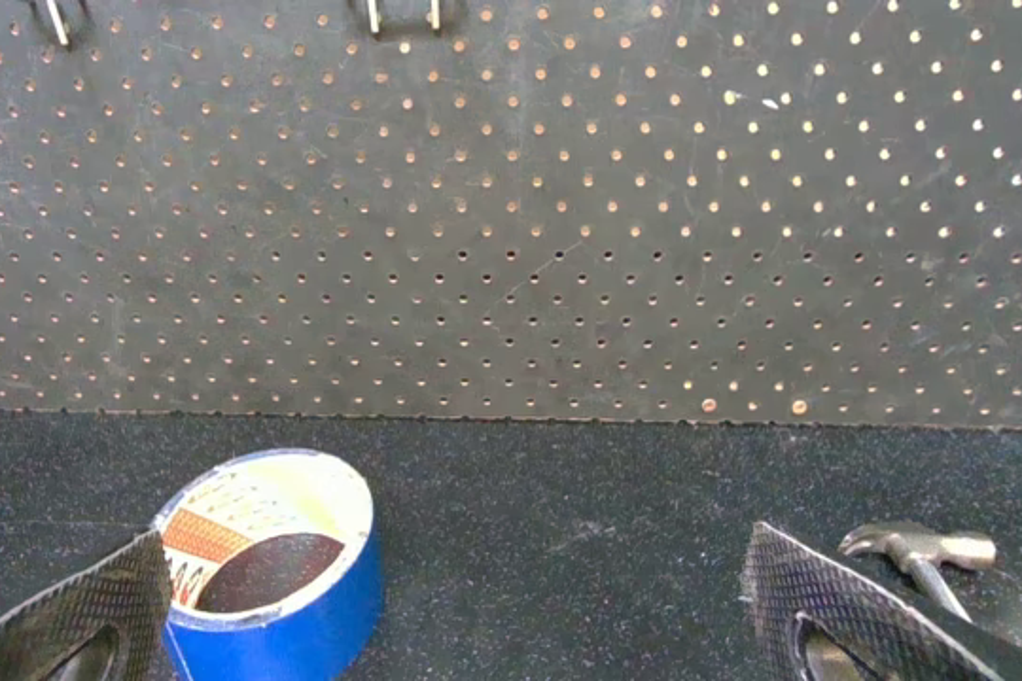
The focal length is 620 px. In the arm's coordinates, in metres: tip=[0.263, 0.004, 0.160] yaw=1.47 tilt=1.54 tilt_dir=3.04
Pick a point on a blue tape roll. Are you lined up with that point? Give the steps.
Blue tape roll: pixel (273, 570)
Where the gripper would land, going straight down: below the image
Gap right in the image: about -0.090 m
Gap up in the image: about 0.122 m
Image right, in the arm's axes = (cos(yaw), sin(yaw)) = (cos(1.47), sin(1.47)) = (0.101, 0.995)
Image up, in the arm's axes = (-sin(yaw), cos(yaw)) = (-0.995, 0.101)
Move = gap right * image right + gap up * image up = -0.090 * (0.101, 0.995) + 0.122 * (-0.995, 0.101) = (-0.130, -0.077) m
Target = tip + move = (0.263, 0.004) + (-0.130, -0.077) = (0.133, -0.073) m
Length of the move = sqrt((-0.130)^2 + (-0.077)^2) = 0.151 m
Lined up (within 0.02 m)? 0.151 >= 0.02, so no
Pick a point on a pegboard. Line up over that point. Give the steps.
Pegboard: pixel (460, 210)
Where the gripper would land, going straight down: below the image
Gap right in the image: about -0.003 m
Gap up in the image: about 0.240 m
Image right, in the arm's axes = (cos(yaw), sin(yaw)) = (cos(1.47), sin(1.47)) = (0.101, 0.995)
Image up, in the arm's axes = (-sin(yaw), cos(yaw)) = (-0.995, 0.101)
Move = gap right * image right + gap up * image up = -0.003 * (0.101, 0.995) + 0.240 * (-0.995, 0.101) = (-0.239, 0.021) m
Target = tip + move = (0.263, 0.004) + (-0.239, 0.021) = (0.024, 0.025) m
Length of the move = sqrt((-0.239)^2 + 0.021^2) = 0.240 m
Already lined up (within 0.02 m)? 0.240 >= 0.02, so no
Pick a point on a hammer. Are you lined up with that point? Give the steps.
Hammer: pixel (915, 551)
Where the gripper would land, going straight down: below the image
Gap right in the image: about 0.190 m
Gap up in the image: about 0.117 m
Image right, in the arm's axes = (cos(yaw), sin(yaw)) = (cos(1.47), sin(1.47)) = (0.101, 0.995)
Image up, in the arm's axes = (-sin(yaw), cos(yaw)) = (-0.995, 0.101)
Move = gap right * image right + gap up * image up = 0.190 * (0.101, 0.995) + 0.117 * (-0.995, 0.101) = (-0.097, 0.201) m
Target = tip + move = (0.263, 0.004) + (-0.097, 0.201) = (0.166, 0.205) m
Length of the move = sqrt((-0.097)^2 + 0.201^2) = 0.223 m
Lined up (within 0.02 m)? 0.223 >= 0.02, so no
